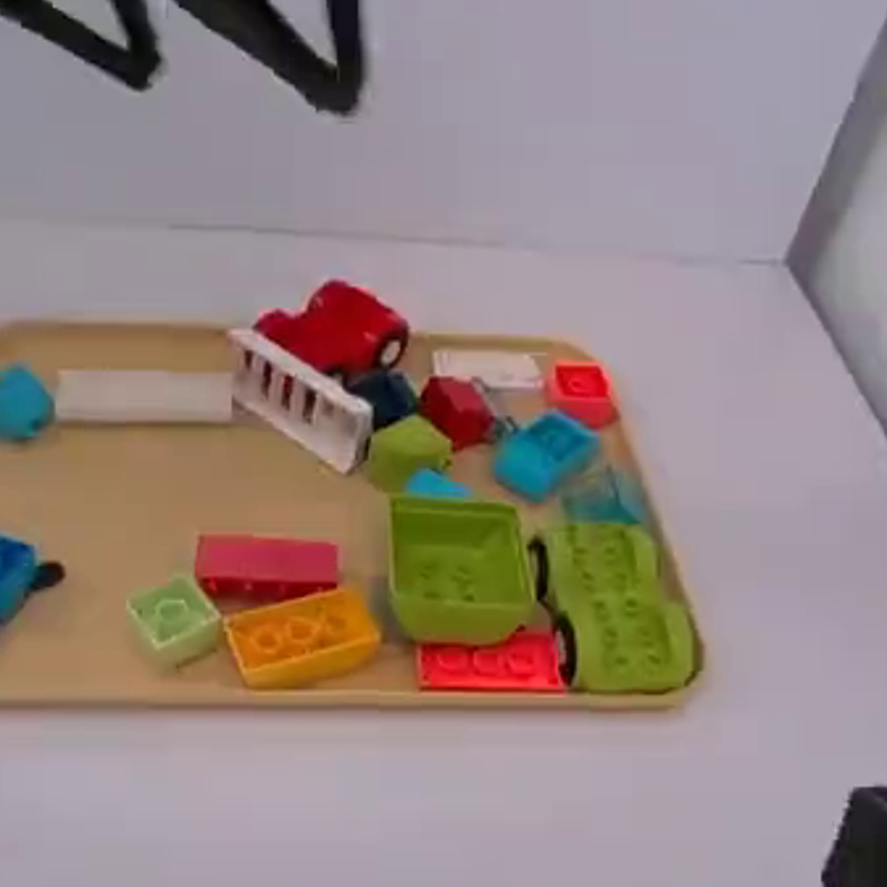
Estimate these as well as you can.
For someone standing in front of the camera and facing it, is the tray @ (101, 696) to their right or left?
1: right 2: left
1

To line up the gripper with the green box-shaped block @ (459, 567), which way, left or right, should the green box-shaped block @ (459, 567) be moved in the camera's view?
1: right 2: left
2

